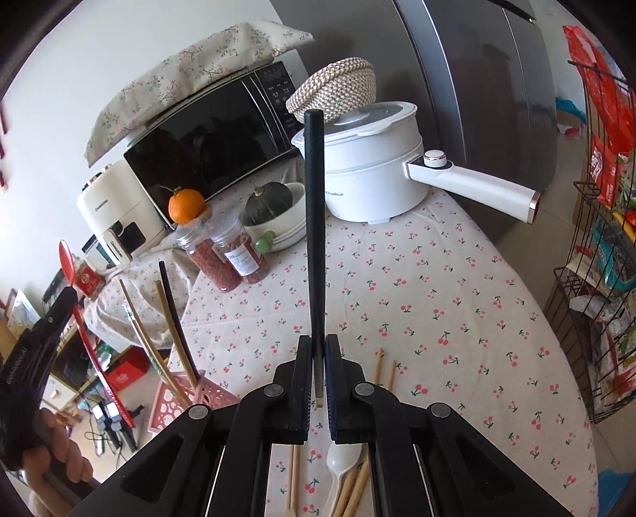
[request] Say the depth of the point at (x=256, y=306).
[reply] About 39.9 cm.
[request] is the point at (x=229, y=238) closer than 60 cm to the camera
[reply] Yep.
[request] delta depth the point at (x=352, y=278) vs the point at (x=276, y=434)?
[reply] About 29.8 cm.
[request] depth from camera for the point at (x=276, y=352)
[reply] About 32.4 cm.
